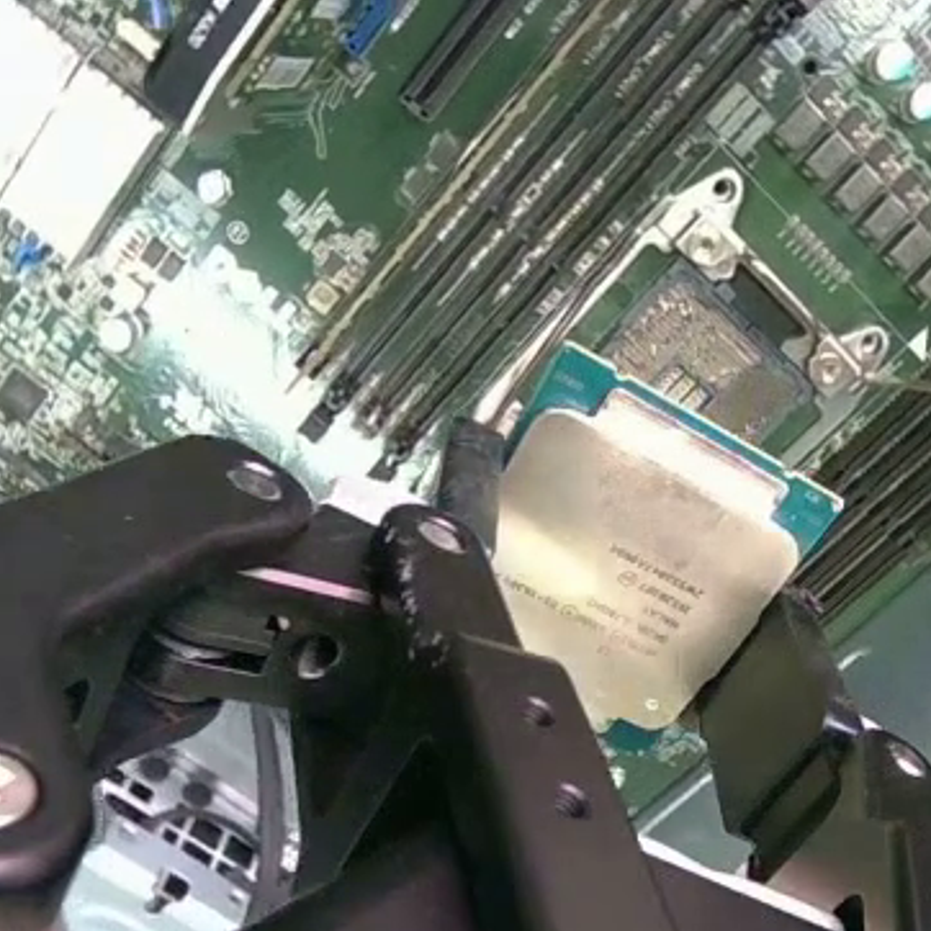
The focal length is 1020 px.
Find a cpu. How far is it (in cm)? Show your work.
Location: (639, 572)
Opposite edges: (503, 484), (752, 629)
Apparent size = sqrt((752 - 503)**2 + (629 - 484)**2) = 288 px
Physical size ~ 4.1 cm
Distance from the camera = focal length * physical size / apparent size = 1020 * 4.1 / 288 = 14.5 cm
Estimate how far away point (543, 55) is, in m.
0.235
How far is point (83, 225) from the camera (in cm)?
24.5
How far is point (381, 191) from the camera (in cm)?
25.0
